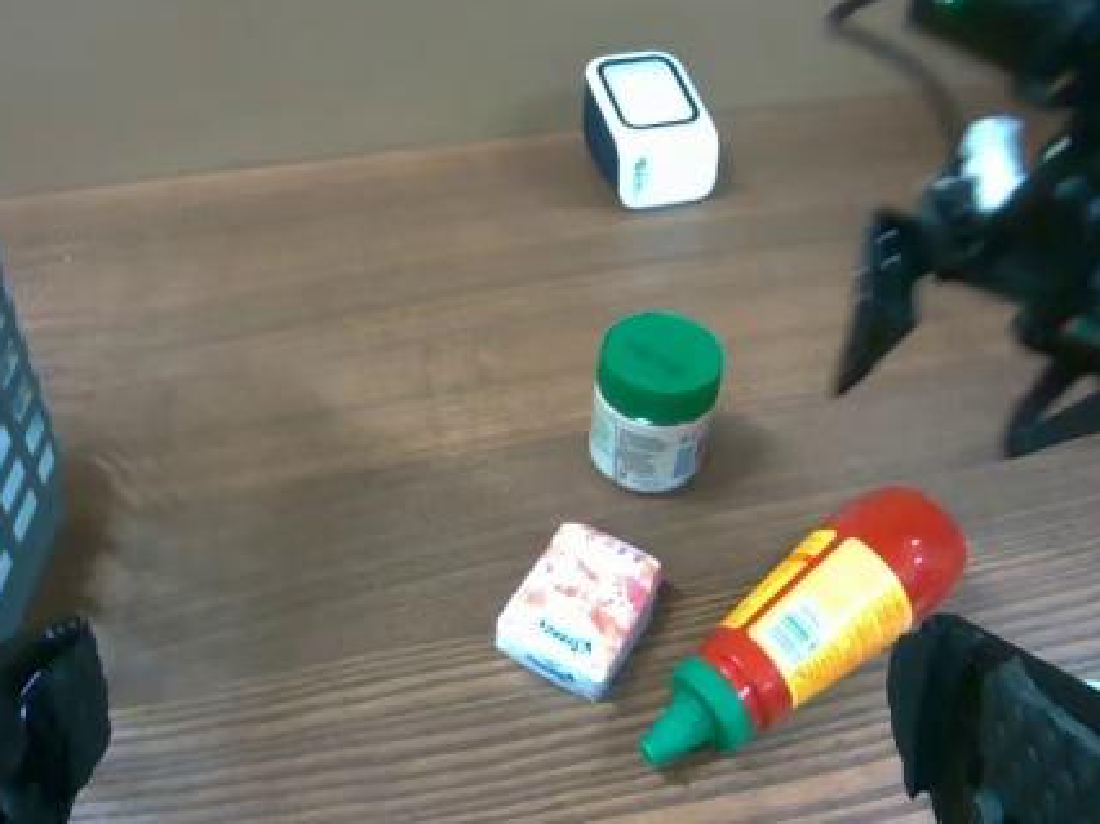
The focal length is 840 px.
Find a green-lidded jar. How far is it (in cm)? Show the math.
Position in the image: (659, 368)
Endpoints: (632, 489), (672, 313)
Span in the image = √((672 - 632)² + (489 - 313)²) = 180 px
Real span ≈ 10.1 cm
Distance from the camera = focal length · real span / span in the image = 840 · 10.1 / 180 = 47.1 cm
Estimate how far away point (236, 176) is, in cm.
74.8
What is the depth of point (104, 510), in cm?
47.2
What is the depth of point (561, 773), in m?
0.365
